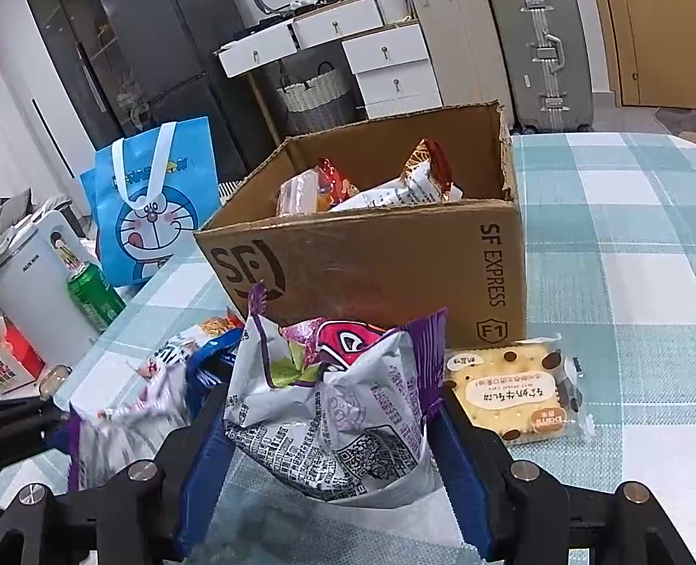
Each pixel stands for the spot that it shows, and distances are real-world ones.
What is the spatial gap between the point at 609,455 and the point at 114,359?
42.7 centimetres

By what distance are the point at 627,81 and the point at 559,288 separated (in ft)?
7.92

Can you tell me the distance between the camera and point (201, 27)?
1831mm

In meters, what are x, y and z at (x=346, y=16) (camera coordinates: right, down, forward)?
(0.005, -1.215, 1.532)

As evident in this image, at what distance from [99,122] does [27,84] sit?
3.517 ft

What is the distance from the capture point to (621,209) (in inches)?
11.93

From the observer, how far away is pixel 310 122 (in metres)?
1.94

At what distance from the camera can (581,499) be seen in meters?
0.07

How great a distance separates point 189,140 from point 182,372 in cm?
53.6

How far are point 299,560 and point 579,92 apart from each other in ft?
6.21

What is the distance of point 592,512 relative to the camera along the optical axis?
2.50 inches

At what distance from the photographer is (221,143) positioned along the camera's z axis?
218.3 cm

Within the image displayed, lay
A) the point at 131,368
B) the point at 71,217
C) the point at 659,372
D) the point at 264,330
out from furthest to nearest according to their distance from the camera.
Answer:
1. the point at 71,217
2. the point at 131,368
3. the point at 659,372
4. the point at 264,330

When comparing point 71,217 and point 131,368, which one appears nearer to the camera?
point 131,368

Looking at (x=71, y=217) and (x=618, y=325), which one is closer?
(x=618, y=325)

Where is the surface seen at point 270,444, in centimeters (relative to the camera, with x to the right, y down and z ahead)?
(-2.1, 4.4, 10.2)

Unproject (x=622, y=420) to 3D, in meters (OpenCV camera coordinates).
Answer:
(0.149, 0.072, 0.169)

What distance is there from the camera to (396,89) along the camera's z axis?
1.72 m

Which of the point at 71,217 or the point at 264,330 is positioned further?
the point at 71,217

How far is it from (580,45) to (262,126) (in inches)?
72.25

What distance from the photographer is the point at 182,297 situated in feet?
1.35

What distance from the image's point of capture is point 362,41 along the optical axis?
5.228 ft

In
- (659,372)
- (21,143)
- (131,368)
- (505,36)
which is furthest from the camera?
(21,143)
